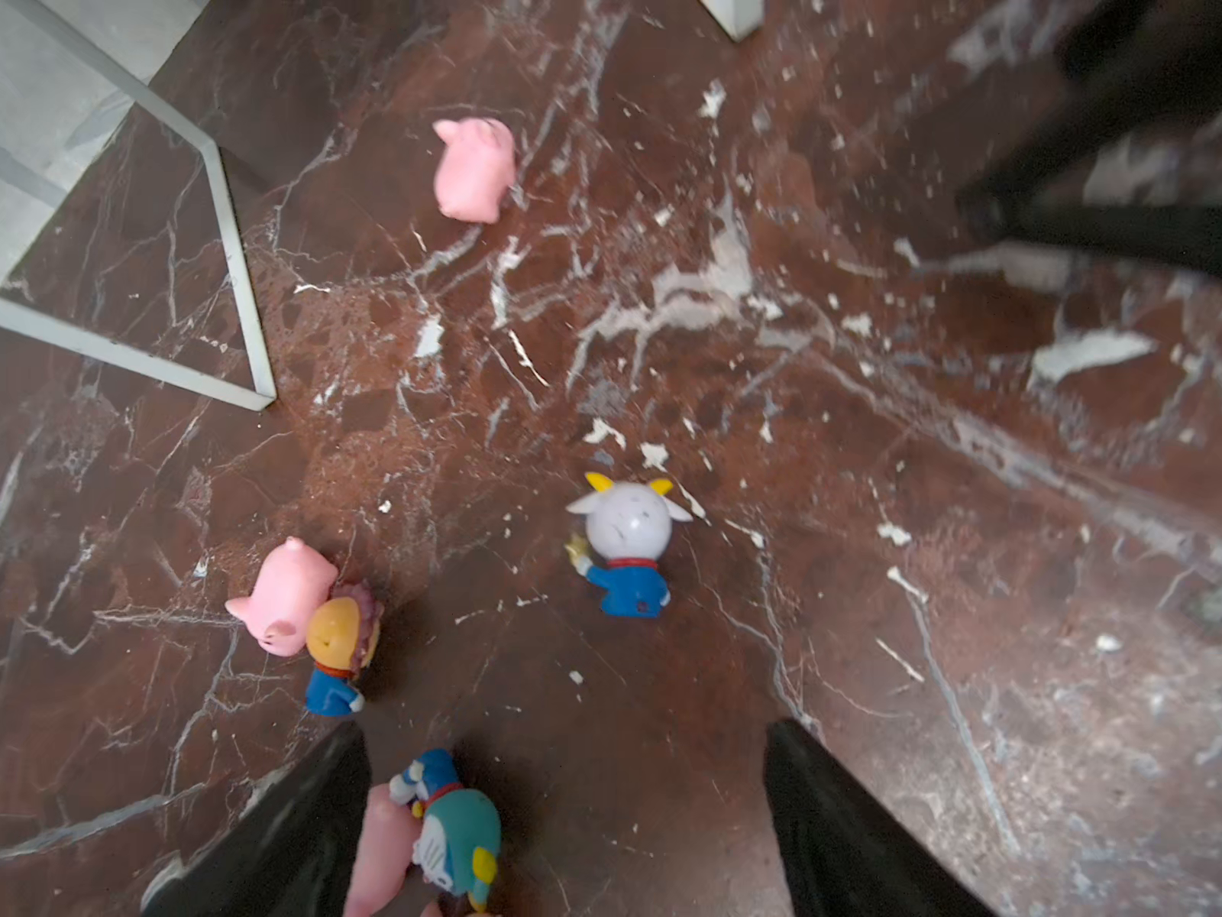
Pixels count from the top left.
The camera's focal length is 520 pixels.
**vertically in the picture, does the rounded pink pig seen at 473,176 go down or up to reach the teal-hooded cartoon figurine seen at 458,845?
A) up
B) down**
B) down

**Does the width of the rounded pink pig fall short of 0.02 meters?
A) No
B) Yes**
A) No

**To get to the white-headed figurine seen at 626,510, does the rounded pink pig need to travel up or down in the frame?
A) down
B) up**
A) down

